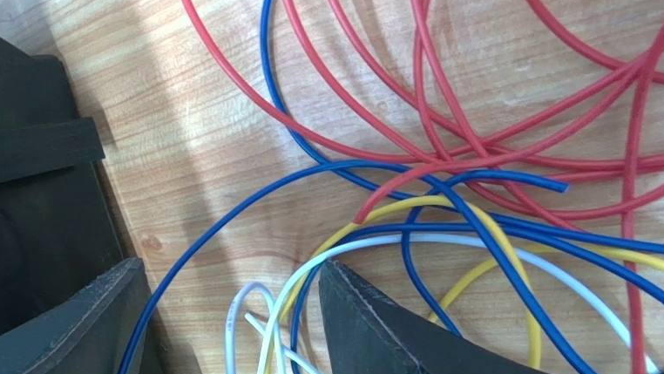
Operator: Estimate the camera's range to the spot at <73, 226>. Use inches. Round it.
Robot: Around 6 in.
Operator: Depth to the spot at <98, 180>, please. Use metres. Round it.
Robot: I'd estimate 0.18 m.
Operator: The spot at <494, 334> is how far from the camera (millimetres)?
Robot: It's 137 mm away.
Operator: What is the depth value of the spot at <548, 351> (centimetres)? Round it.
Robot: It's about 13 cm away.
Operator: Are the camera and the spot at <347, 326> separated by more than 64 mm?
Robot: Yes.
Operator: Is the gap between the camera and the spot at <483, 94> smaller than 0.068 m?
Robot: No.
